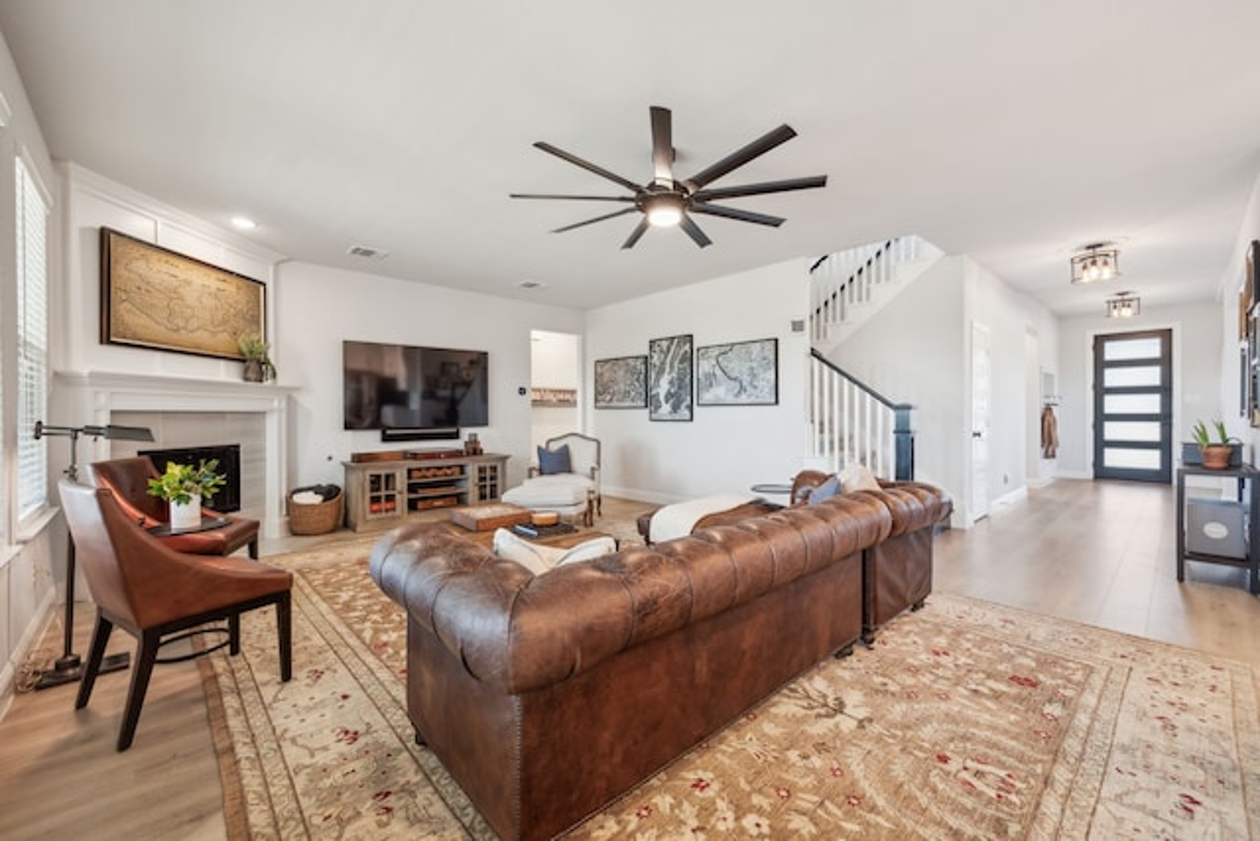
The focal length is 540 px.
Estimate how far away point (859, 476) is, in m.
2.984
